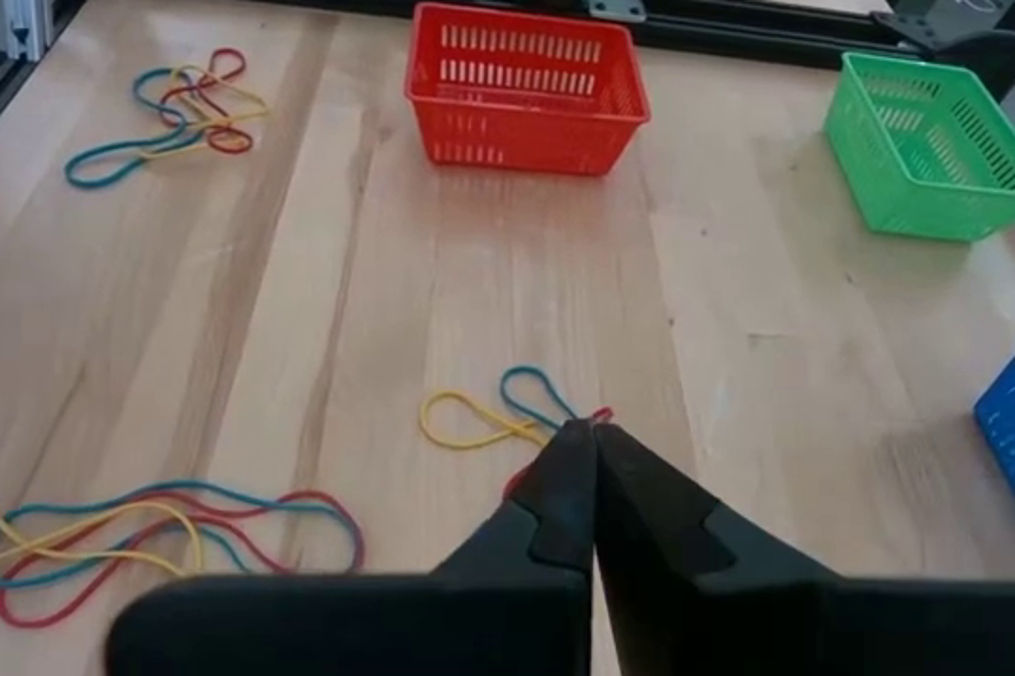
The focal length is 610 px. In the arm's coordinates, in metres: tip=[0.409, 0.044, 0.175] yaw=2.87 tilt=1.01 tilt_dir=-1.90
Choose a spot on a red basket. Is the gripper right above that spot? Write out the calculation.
Red basket: pixel (509, 110)
Going straight down, the gripper lands at: (522, 645)
Gap right in the image ≈ -0.018 m
Gap up in the image ≈ 0.281 m
Image right, in the arm's axes = (cos(yaw), sin(yaw)) = (cos(2.87), sin(2.87)) = (-0.963, 0.268)
Image up, in the arm's axes = (-sin(yaw), cos(yaw)) = (-0.268, -0.963)
Move = gap right × image right + gap up × image up = -0.018 × (-0.963, 0.268) + 0.281 × (-0.268, -0.963) = (-0.058, -0.275) m
New position = tip + move = (0.409, 0.044) + (-0.058, -0.275) = (0.351, -0.231) m
Distance to move = √((-0.058)² + (-0.275)²) = 0.281 m
Lined up (within 0.02 m)? 0.281 ≥ 0.02, so no
